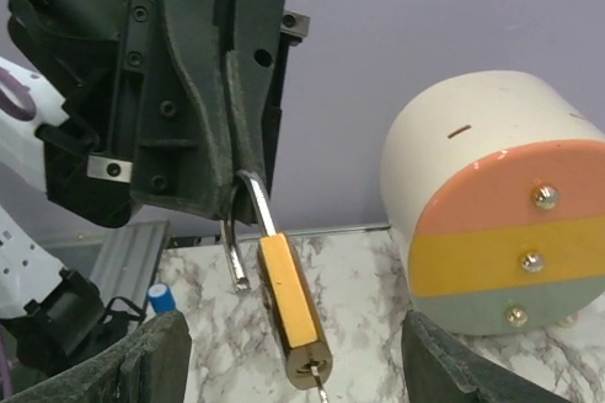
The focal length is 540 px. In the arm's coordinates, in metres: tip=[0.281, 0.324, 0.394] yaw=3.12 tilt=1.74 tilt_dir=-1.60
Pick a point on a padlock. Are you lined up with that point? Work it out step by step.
Padlock: at (289, 300)
Spot straight below the gripper: (294, 321)
Offset right in the picture: about 0.000 m
Offset up in the picture: about -0.009 m (measured in the arm's xy plane; from this camera angle, the point appears above the landing spot)
Picture right, in the arm's axes = (cos(yaw), sin(yaw)) = (cos(3.12), sin(3.12)) = (-1.000, 0.022)
Picture up, in the arm's axes = (-sin(yaw), cos(yaw)) = (-0.022, -1.000)
Move = offset right * picture right + offset up * picture up = 0.000 * (-1.000, 0.022) + (-0.009) * (-0.022, -1.000) = (0.000, 0.009) m
New position = tip + move = (0.281, 0.324) + (0.000, 0.009) = (0.281, 0.333) m
Distance to move = sqrt(0.000^2 + 0.009^2) = 0.009 m
Lined up (within 0.02 m)? 0.009 < 0.02, so yes
